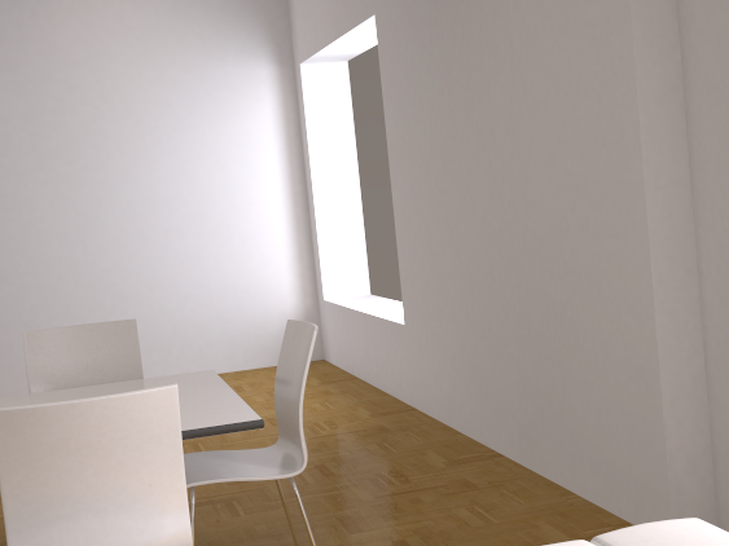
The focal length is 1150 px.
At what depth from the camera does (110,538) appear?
9.91 feet

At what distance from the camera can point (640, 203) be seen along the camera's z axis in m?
4.08

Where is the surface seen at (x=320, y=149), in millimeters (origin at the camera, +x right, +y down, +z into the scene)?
(-359, -1011, 9384)

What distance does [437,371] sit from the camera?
665cm

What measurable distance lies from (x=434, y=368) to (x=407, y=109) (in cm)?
151

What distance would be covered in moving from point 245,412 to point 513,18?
2303mm

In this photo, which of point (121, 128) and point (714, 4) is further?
point (121, 128)

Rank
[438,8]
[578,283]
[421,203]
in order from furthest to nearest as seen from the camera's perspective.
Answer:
1. [421,203]
2. [438,8]
3. [578,283]

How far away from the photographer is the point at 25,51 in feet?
29.5

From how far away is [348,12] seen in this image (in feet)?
25.1

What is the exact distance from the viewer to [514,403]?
5504mm

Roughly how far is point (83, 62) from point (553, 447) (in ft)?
18.4

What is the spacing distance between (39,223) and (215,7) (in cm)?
224

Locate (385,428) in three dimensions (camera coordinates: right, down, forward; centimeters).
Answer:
(12, 90, 665)

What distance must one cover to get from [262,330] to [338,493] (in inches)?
171

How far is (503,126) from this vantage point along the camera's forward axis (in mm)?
5247

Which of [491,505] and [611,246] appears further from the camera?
[491,505]

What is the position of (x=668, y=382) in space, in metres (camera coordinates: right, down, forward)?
(1.09, 0.39, 4.09)

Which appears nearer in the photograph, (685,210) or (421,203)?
(685,210)

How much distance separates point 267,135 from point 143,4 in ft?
4.70

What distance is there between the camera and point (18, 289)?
29.7 feet

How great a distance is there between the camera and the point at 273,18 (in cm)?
947

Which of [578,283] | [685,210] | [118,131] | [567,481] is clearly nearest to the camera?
[685,210]
